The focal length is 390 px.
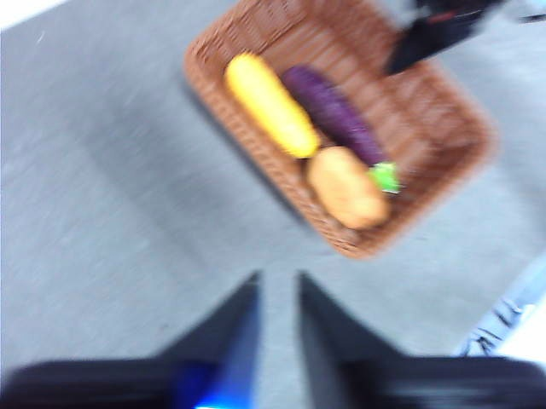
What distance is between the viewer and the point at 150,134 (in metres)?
0.554

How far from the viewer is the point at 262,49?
0.569m

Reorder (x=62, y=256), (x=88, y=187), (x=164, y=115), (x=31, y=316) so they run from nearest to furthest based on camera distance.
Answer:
(x=31, y=316) < (x=62, y=256) < (x=88, y=187) < (x=164, y=115)

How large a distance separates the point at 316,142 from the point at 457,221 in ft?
0.734

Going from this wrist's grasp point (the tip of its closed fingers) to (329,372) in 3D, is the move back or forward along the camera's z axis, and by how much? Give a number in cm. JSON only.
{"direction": "back", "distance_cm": 7.0}

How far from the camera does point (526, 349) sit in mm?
485

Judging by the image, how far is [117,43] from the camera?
2.003 ft

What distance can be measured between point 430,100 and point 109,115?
444 millimetres

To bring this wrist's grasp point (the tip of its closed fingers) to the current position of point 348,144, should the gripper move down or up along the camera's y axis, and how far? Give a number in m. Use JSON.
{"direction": "up", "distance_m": 0.105}

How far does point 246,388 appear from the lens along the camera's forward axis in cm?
7.5

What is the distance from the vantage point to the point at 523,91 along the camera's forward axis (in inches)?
24.87

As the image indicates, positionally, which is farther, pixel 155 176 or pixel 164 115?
pixel 164 115

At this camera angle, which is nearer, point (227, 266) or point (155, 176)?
point (227, 266)

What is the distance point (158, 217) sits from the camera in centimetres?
50.7

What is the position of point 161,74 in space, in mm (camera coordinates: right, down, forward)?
(-180, -200, 594)

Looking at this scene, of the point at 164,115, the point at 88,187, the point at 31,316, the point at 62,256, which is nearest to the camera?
the point at 31,316

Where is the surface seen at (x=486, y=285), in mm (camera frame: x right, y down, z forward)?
(270, 104, 507)

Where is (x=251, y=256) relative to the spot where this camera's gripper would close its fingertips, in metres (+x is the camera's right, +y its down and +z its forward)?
(-0.036, 0.039, 0.363)

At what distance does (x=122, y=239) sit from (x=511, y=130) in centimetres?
58.9

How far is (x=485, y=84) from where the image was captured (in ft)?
2.063

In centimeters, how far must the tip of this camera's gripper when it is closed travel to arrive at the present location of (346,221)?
34.0

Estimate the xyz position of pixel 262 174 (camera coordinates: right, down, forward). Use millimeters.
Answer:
(-24, -43, 537)

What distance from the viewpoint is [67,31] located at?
0.611m

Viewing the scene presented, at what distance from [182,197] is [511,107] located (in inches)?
20.76

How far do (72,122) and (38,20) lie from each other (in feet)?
0.672

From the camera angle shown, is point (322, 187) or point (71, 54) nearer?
point (322, 187)

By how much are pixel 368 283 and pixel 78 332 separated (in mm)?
353
